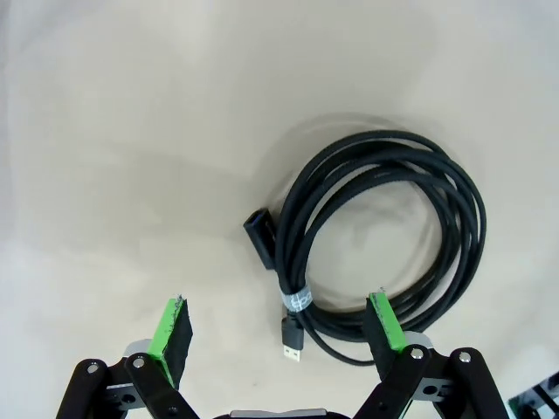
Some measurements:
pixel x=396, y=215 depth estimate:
18.2 centimeters
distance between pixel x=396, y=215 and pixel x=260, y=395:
16.8 centimeters
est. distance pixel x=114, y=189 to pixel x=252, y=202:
7.9 centimeters
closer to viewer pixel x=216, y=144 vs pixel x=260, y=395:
Pixel x=216, y=144
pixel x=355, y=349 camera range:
21.1 centimeters
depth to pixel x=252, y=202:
17.1 centimeters
